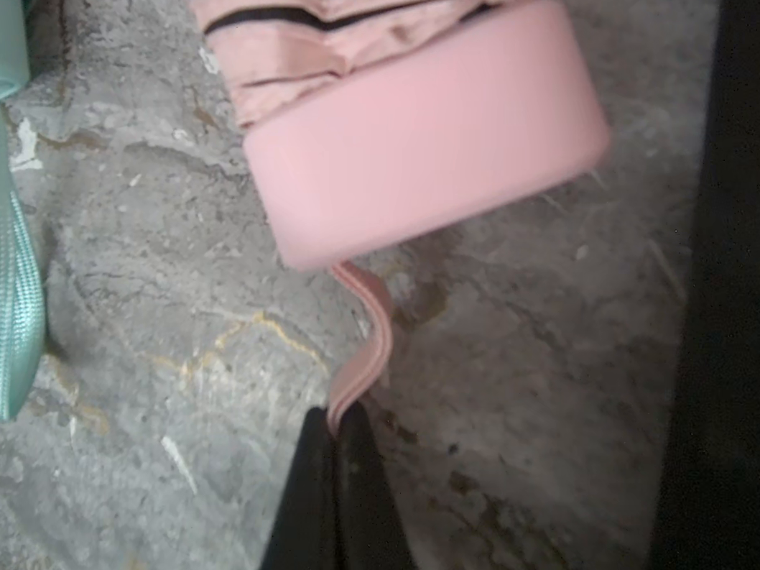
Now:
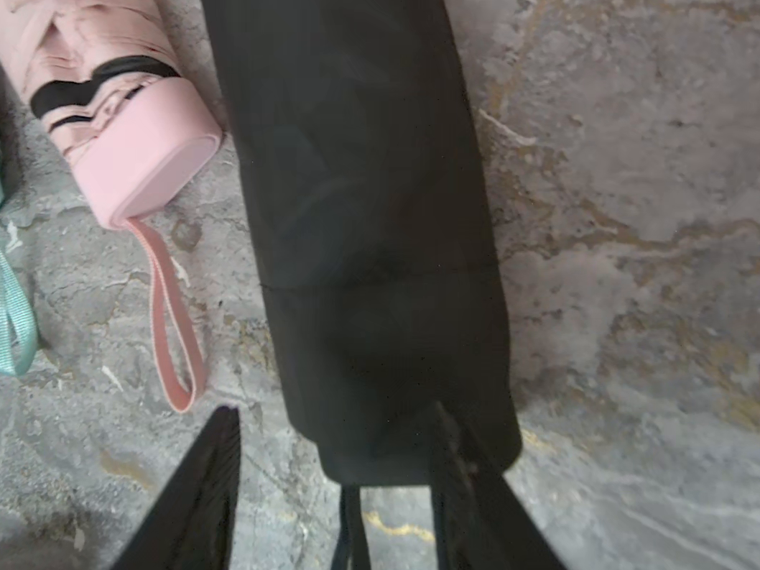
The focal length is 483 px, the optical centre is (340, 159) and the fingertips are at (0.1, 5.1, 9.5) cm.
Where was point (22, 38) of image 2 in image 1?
out of view
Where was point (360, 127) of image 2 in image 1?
out of view
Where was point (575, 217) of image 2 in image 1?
out of view
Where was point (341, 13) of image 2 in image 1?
out of view
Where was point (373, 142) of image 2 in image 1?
out of view
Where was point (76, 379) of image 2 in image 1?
[106, 432]
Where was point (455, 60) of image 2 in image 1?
out of view
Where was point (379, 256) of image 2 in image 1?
out of view
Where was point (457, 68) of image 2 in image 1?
out of view
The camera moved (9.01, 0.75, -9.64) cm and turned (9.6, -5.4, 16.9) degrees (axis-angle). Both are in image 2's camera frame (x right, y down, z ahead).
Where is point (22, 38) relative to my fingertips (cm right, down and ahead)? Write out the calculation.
Same point in image 1: out of view, so can't triangulate
Depth by eye ≈ 17.5 cm
Right of the camera ≈ -11.5 cm
Down from the camera ≈ -4.1 cm
From the fingertips = (right, down, depth) − fingertips = (-11.5, -4.1, 17.5) − (0.1, 5.1, 9.5) = (-11.6, -9.2, 8.0) cm
Is that point where the fingertips would close? no
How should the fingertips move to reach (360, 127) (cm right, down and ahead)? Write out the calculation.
Same point in image 1: out of view, so can't triangulate
Depth by eye ≈ 12.5 cm
Right of the camera = (x − centre x) × depth / focal length = (360 − 340) × 12.5 / 483 = 0.5 cm
Down from the camera = (y − centre y) × depth / focal length = (127 − 159) × 12.5 / 483 = -0.8 cm
From the fingertips = (right, down, depth) − fingertips = (0.5, -0.8, 12.5) − (0.1, 5.1, 9.5) = (0.4, -5.9, 3.0) cm
Is that point where the fingertips would close? no
